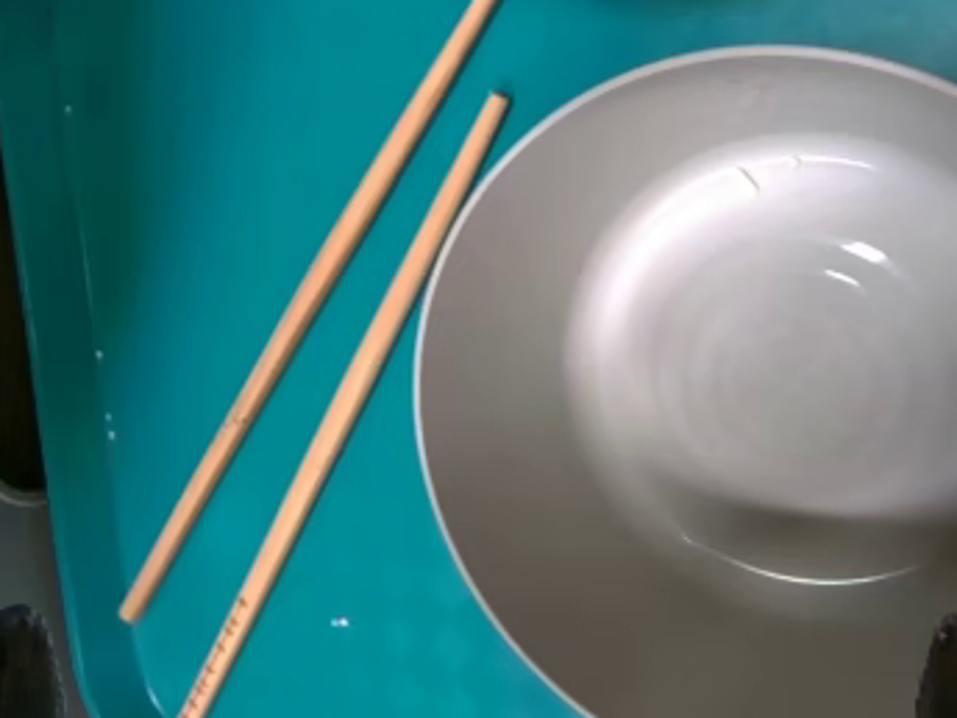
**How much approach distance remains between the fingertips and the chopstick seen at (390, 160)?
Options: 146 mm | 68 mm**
146 mm

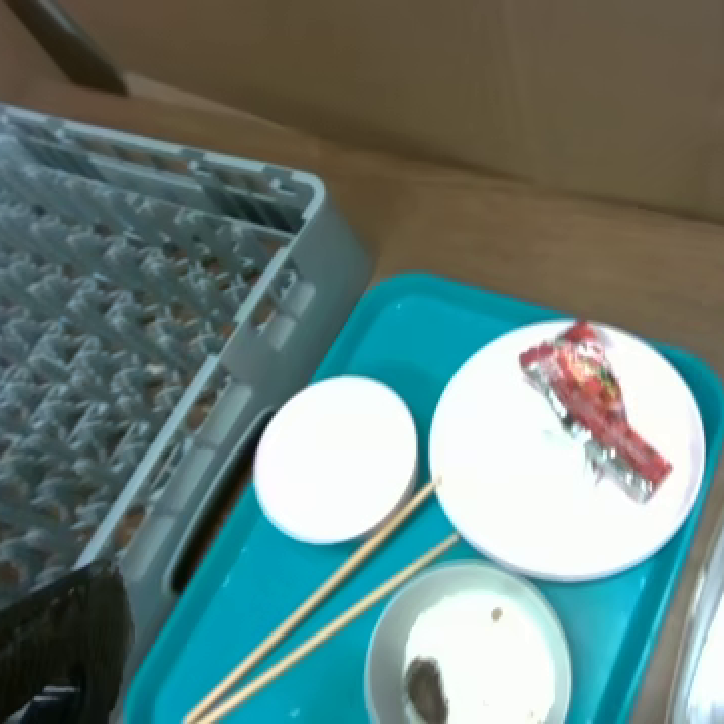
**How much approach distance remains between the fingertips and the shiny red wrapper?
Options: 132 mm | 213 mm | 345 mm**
345 mm

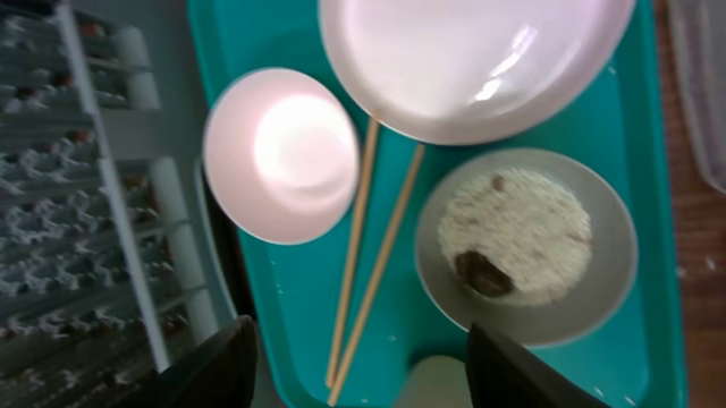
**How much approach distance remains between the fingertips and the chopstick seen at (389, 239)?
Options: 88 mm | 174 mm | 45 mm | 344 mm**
174 mm

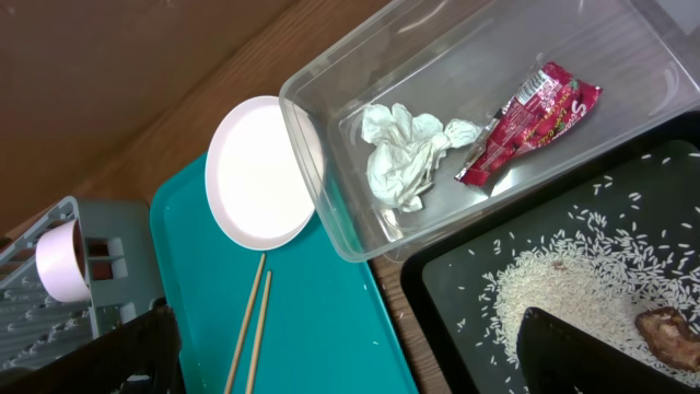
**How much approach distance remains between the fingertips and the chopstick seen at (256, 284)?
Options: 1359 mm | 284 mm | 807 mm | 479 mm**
284 mm

